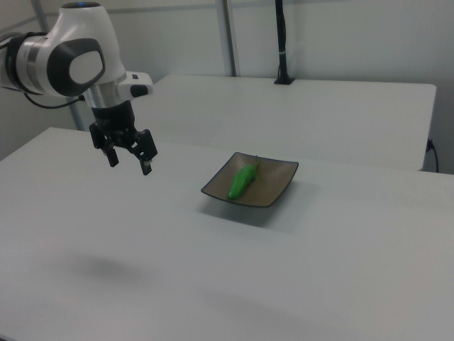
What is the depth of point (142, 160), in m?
0.880
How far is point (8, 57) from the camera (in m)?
0.704
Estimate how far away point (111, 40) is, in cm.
75.7
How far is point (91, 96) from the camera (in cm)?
79.4
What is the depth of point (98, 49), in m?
0.727
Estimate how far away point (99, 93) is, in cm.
78.6
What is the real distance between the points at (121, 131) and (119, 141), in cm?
2.2
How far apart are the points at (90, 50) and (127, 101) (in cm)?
15.3
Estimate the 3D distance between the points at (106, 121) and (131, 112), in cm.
5.3
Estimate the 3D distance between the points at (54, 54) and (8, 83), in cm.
12.2
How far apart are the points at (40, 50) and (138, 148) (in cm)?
27.4
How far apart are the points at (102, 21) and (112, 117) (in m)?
0.177
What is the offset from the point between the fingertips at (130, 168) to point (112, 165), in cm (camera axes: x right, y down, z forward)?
-4.3, -0.6, 1.1
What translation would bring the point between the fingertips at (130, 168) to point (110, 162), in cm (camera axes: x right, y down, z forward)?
-4.6, -1.4, 0.5
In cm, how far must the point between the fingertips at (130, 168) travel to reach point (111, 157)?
4.9
